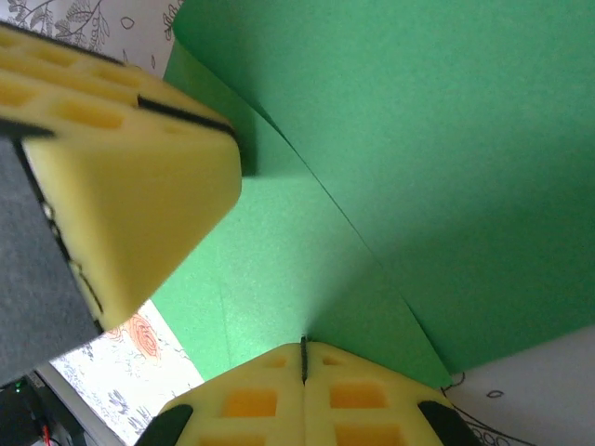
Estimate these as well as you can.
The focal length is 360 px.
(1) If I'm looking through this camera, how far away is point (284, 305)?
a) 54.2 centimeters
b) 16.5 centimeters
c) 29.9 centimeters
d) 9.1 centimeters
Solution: d
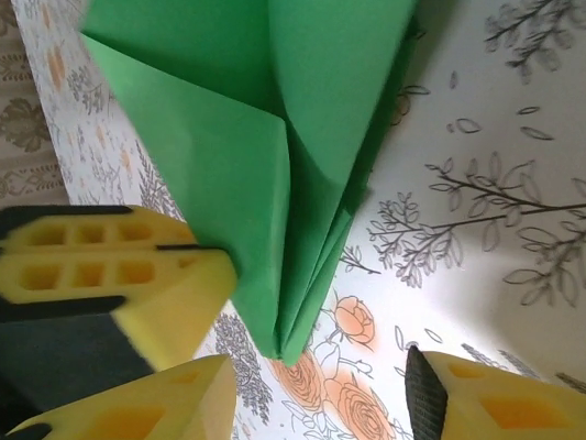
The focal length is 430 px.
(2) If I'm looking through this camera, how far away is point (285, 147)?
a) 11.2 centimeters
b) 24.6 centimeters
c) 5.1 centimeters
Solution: a
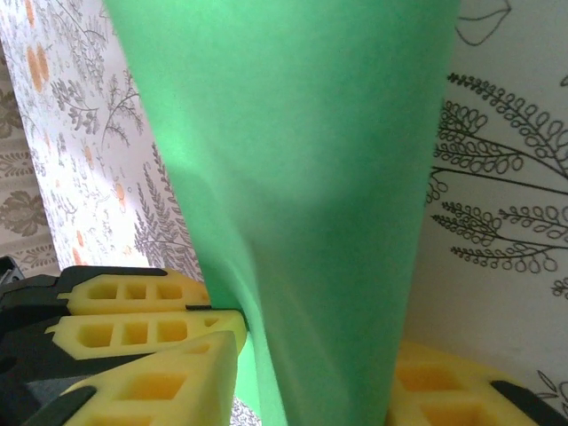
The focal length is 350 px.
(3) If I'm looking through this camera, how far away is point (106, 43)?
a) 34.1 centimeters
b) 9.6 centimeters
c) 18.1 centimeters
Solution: c
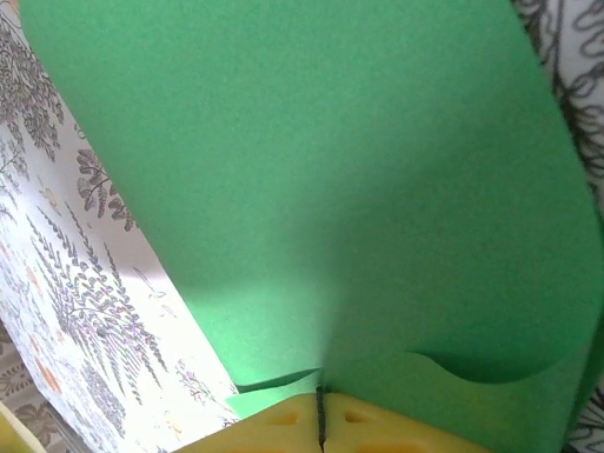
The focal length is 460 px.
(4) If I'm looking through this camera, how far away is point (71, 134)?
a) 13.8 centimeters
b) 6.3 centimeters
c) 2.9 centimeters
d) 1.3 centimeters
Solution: a
